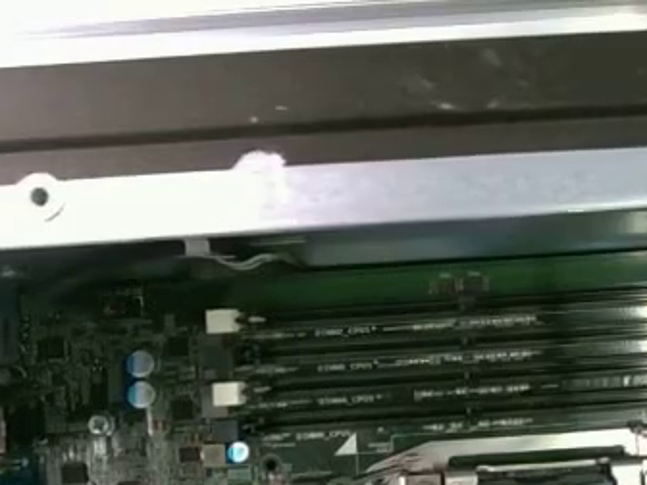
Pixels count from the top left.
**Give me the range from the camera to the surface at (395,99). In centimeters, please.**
Around 8.0 cm.

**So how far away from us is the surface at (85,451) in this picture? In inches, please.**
Around 8.9 in.

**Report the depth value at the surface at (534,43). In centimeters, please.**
Around 8.0 cm.

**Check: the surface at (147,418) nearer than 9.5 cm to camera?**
No.

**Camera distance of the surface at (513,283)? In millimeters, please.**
Around 224 mm.

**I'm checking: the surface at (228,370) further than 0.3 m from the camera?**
No.

